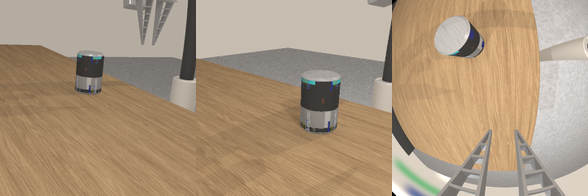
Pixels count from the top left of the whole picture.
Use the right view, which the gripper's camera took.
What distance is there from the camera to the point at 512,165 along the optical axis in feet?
1.22

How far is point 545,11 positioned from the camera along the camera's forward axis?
514 millimetres

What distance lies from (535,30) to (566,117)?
4.382ft

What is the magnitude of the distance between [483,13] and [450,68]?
188 mm

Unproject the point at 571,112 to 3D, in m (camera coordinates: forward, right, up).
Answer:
(0.883, 1.177, -0.217)

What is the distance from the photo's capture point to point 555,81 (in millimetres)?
800

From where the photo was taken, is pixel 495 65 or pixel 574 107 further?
pixel 574 107

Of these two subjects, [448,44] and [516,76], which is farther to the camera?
[516,76]

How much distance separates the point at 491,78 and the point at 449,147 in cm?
41.7

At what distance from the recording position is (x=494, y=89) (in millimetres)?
242

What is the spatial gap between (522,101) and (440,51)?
23.1 cm

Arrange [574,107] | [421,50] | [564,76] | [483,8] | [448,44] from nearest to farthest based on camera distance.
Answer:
[448,44]
[483,8]
[421,50]
[564,76]
[574,107]

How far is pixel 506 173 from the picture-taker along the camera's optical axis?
5.485 feet

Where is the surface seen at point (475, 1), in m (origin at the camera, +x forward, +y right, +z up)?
(0.153, -0.055, 0.292)

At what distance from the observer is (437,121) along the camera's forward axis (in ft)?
1.08

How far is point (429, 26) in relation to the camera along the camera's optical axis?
0.643 feet

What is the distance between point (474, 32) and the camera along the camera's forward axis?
12.3cm
